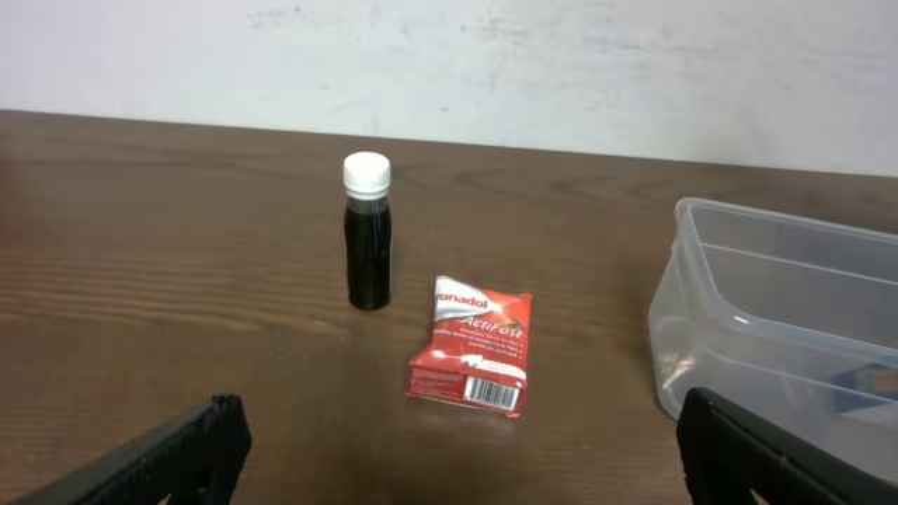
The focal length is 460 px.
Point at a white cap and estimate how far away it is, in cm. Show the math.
Pixel: (366, 166)
Edge pixels: (366, 152), (366, 199)
Size in the image = 199 − 152 = 47 px
Actual size ≈ 3.1 cm
Distance = focal length × actual size / size in the image = 460 × 3.1 / 47 = 30.3 cm
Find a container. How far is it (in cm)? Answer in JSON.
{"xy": [800, 282], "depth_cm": 35.6}
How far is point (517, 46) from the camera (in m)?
0.51
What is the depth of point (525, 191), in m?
0.51
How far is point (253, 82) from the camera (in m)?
0.52
